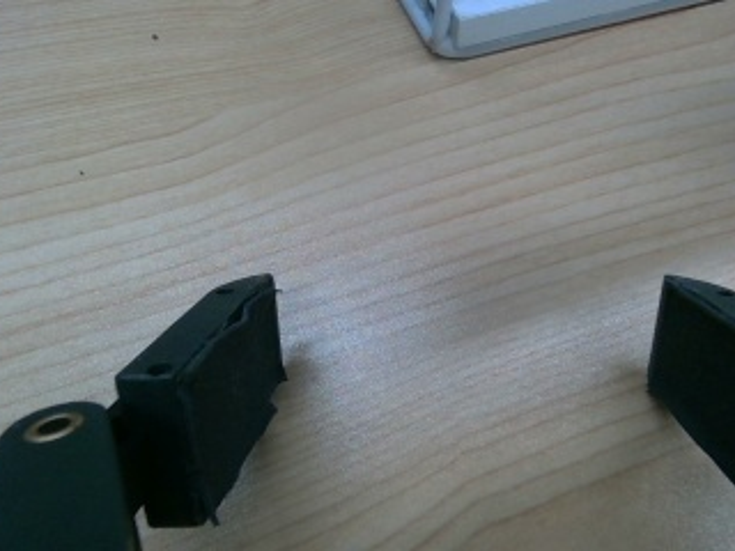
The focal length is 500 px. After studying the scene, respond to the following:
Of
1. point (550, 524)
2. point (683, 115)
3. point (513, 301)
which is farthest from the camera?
point (683, 115)

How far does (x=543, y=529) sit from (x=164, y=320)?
0.291ft

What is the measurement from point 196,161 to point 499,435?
10.2 centimetres

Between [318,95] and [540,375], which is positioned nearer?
[540,375]

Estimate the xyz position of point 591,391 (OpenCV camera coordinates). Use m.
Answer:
(0.046, 0.024, 0.098)

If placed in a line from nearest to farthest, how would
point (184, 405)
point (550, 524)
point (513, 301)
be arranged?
point (184, 405), point (550, 524), point (513, 301)

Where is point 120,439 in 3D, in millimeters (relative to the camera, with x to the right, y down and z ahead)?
(-31, 21, 65)

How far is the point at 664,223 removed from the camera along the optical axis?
11.5 cm

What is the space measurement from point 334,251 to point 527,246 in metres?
0.046

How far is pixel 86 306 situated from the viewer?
0.387 feet

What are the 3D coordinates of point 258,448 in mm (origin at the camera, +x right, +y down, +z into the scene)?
(-21, 34, 99)

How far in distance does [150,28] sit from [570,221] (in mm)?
144

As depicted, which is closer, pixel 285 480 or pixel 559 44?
pixel 285 480

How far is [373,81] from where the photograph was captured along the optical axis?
0.482 feet

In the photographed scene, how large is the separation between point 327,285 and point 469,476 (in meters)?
0.051

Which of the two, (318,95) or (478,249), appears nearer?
(478,249)

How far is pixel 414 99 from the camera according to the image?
0.142 m

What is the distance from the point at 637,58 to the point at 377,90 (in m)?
0.080

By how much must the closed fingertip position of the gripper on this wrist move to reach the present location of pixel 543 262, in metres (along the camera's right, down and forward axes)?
(0.020, -0.010, 0.001)

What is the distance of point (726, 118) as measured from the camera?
0.130m

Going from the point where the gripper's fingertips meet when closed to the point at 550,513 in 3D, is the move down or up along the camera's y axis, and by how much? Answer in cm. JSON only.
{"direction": "down", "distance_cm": 3.6}

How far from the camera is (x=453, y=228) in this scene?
120 millimetres

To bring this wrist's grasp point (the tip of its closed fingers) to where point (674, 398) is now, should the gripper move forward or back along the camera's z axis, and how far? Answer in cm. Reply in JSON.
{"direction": "back", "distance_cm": 3.1}

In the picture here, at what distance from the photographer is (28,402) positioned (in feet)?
0.353

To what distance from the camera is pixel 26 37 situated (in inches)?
6.60

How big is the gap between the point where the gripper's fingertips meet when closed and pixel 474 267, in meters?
0.010

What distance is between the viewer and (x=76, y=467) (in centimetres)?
5.5
